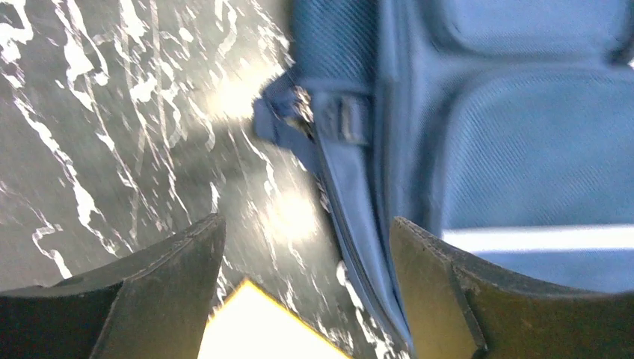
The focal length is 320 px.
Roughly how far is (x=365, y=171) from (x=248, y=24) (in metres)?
0.149

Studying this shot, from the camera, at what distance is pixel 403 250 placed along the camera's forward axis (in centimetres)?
12.6

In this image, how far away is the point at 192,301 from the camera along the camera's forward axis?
0.356 ft

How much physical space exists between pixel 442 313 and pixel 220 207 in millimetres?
218

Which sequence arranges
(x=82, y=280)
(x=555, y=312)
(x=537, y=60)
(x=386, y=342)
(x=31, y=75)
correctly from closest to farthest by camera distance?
(x=555, y=312) → (x=82, y=280) → (x=537, y=60) → (x=31, y=75) → (x=386, y=342)

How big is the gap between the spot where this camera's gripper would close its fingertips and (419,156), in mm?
91

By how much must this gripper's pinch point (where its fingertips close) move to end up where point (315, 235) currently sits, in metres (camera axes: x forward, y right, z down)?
(0.148, 0.006, 0.031)

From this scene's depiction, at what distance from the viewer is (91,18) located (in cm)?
23.2

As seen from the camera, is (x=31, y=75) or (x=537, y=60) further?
(x=31, y=75)

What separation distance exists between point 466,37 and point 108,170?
0.265 m

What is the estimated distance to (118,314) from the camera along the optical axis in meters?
0.067

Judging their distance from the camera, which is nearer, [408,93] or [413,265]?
[413,265]

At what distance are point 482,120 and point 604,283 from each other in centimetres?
15.3

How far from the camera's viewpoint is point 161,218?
26.7 centimetres

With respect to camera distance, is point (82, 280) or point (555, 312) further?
point (82, 280)

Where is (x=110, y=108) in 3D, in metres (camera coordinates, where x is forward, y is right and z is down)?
(0.244, -0.154, -0.057)

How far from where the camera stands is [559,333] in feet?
0.170

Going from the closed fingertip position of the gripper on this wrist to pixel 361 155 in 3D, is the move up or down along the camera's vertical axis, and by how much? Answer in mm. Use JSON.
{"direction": "up", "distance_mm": 37}

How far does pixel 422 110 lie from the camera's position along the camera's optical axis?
0.195 metres

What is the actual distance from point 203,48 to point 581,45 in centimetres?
24.7

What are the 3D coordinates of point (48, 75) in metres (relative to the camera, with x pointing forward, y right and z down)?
(0.233, -0.192, -0.078)

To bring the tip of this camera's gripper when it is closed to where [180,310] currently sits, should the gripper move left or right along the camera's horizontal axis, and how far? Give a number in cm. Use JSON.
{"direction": "left", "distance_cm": 3.8}

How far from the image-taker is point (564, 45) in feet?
0.580

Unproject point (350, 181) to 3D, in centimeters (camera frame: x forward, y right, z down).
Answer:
(23.1, 2.8, -0.1)

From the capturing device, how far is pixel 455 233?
0.191 metres

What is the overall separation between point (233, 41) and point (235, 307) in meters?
0.227

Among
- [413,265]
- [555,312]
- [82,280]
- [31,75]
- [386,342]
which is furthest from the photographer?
[386,342]
